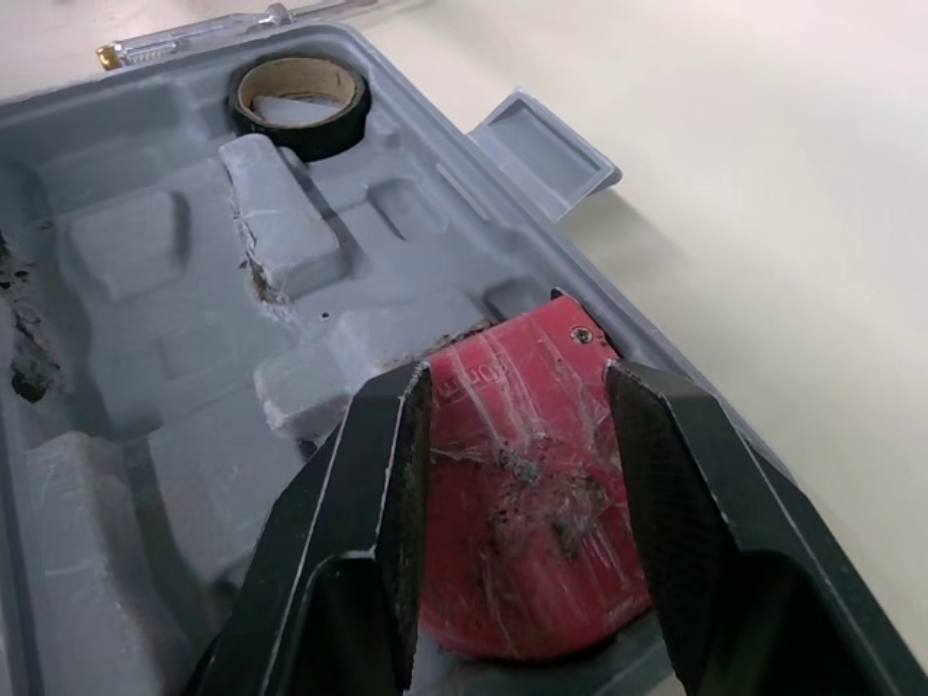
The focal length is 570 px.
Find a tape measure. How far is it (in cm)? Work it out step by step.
Pixel: (531, 506)
Opposite edges: (496, 325), (542, 658)
Size in the image = sqrt((542 - 496)^2 + (658 - 325)^2) = 336 px
True size: about 5.9 cm
Depth = focal length * true size / size in the image = 570 * 5.9 / 336 = 10.0 cm
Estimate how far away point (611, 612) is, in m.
0.085
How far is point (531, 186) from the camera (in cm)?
15.5
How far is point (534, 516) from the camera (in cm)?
9.3
